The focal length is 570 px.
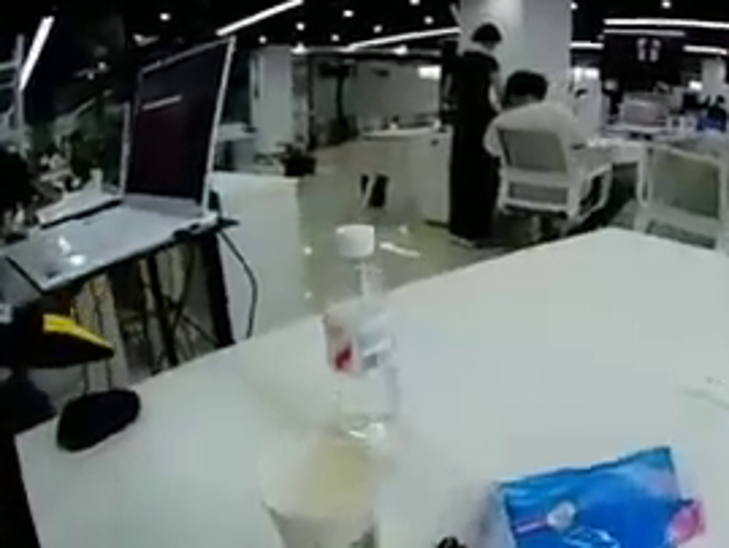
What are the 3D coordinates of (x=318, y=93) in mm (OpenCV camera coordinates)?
(-574, -1963, 6075)

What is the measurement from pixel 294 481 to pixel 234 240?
1910 mm

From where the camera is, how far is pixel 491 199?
3.665 m

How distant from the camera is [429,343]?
2.202 ft

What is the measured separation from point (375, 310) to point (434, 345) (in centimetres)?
22.1

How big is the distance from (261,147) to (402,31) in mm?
1964

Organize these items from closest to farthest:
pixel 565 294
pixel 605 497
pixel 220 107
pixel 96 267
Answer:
pixel 605 497 → pixel 96 267 → pixel 220 107 → pixel 565 294

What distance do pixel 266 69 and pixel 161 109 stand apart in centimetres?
546.5

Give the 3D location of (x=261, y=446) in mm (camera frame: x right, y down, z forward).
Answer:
(-96, 148, 492)

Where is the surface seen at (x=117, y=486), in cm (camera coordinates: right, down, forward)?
(-22.6, 16.9, 44.8)

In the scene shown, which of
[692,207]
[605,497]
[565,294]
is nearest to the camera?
[605,497]

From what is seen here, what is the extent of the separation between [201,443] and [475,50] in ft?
11.988

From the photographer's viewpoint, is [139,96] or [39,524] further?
[139,96]

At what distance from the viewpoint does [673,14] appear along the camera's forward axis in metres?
5.045

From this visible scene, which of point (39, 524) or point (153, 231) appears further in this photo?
point (153, 231)

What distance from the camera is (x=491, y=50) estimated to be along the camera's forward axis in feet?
12.369

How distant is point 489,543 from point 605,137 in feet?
12.419

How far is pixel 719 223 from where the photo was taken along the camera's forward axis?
208.4 centimetres

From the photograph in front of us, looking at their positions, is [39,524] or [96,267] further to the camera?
[96,267]

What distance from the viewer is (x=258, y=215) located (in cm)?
217.3

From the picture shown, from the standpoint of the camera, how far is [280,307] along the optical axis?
2.289 meters

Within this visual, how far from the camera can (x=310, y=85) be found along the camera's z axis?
19.849 feet

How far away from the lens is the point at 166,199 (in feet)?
2.782
